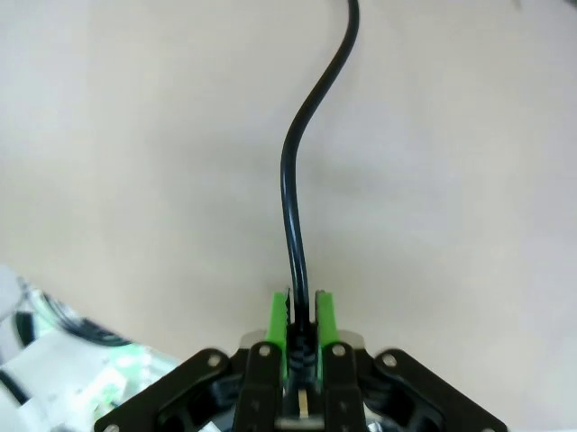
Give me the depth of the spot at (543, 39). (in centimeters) The spot at (543, 39) sits about 16.8 centimeters away.
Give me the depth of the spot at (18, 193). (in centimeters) The spot at (18, 193) sits about 25.2 centimeters away.
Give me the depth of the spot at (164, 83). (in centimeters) The spot at (164, 83) sits about 21.5 centimeters away.
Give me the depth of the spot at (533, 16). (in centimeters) The spot at (533, 16) sits about 16.6 centimeters away.
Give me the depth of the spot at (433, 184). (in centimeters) The spot at (433, 184) sits about 20.1 centimeters away.
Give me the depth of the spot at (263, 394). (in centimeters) The spot at (263, 394) sits about 8.1 centimeters away.
